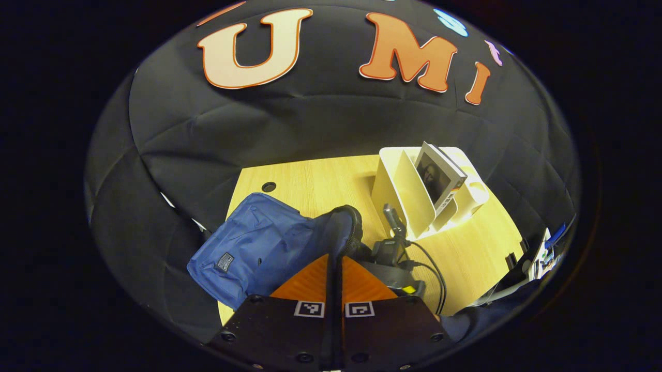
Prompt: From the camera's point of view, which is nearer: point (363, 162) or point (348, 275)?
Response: It looks like point (348, 275) is nearer.

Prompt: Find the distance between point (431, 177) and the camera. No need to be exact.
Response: The camera is 15in from point (431, 177).

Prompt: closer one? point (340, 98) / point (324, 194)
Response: Point (340, 98), I think.

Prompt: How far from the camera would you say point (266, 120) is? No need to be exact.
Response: 18in, roughly.

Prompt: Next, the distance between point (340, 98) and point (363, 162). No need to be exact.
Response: roughly 13in

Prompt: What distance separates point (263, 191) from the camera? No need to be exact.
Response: 23in, roughly.

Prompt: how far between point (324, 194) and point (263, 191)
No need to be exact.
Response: Around 9in.

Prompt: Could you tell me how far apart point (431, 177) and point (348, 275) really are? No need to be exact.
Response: That's roughly 15in.

